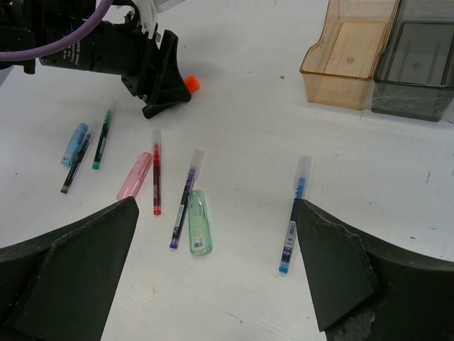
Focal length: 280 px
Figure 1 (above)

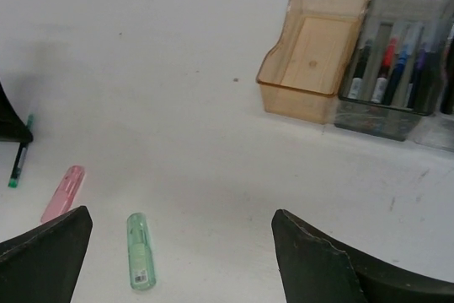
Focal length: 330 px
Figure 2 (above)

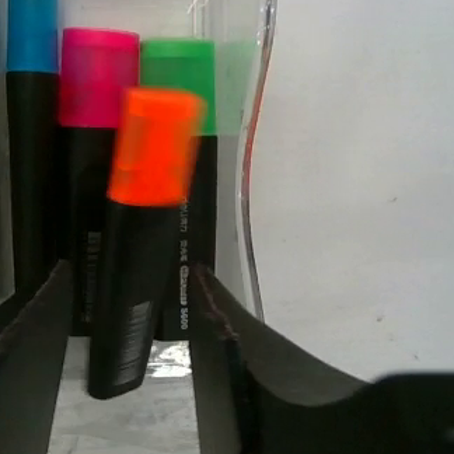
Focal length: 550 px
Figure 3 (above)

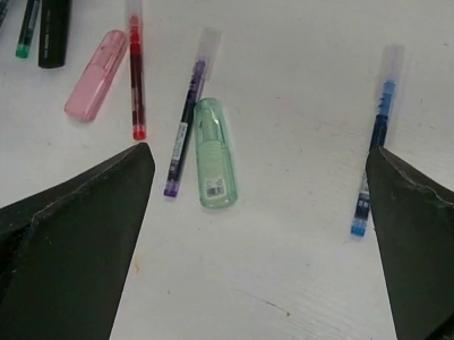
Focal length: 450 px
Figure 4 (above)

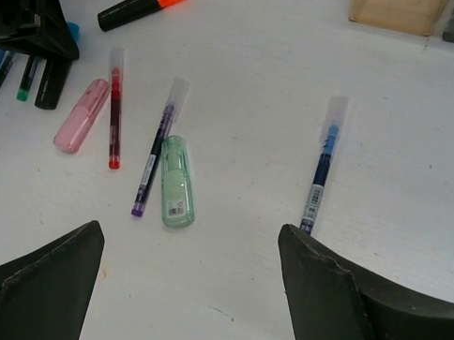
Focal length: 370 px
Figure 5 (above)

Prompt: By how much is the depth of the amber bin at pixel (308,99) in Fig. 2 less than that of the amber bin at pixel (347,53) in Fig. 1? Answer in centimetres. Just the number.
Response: 5.6

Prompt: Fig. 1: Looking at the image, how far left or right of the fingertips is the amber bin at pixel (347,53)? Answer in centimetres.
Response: 17.3 right

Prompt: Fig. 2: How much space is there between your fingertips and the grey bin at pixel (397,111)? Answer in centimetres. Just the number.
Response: 25.0

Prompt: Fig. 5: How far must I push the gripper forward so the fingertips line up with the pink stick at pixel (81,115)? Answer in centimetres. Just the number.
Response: 21.5

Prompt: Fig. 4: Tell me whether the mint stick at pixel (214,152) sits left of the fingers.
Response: yes

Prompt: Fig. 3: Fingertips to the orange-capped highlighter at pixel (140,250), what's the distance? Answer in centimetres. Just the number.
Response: 2.8

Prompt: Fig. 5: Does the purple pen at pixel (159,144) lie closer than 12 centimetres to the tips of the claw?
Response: no

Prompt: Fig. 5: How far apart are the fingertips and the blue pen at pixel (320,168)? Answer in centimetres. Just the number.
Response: 18.3

